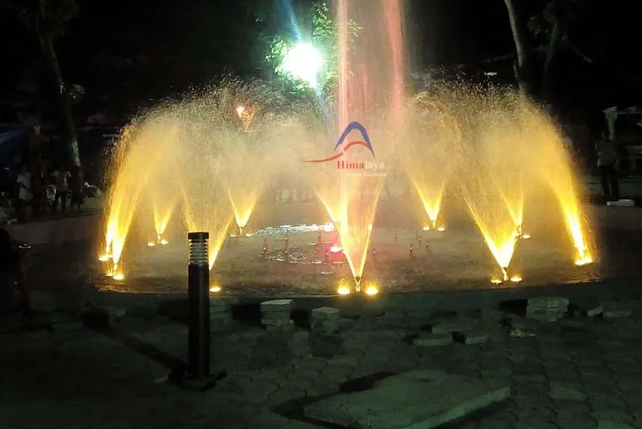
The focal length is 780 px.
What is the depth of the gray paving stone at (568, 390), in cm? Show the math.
Edge pixels: (549, 392), (586, 395)
True size ≈ 27.2 cm
Apparent size = √((586 - 549)² + (395 - 392)²) = 37 px
Depth = focal length · true size / apparent size = 780 · 27.2 / 37 = 573.4 cm
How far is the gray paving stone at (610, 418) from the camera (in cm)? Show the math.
Edge pixels: (592, 417), (629, 417)
True size ≈ 25.1 cm
Apparent size = 629 - 592 = 37 px
Depth = focal length · true size / apparent size = 780 · 25.1 / 37 = 529.1 cm
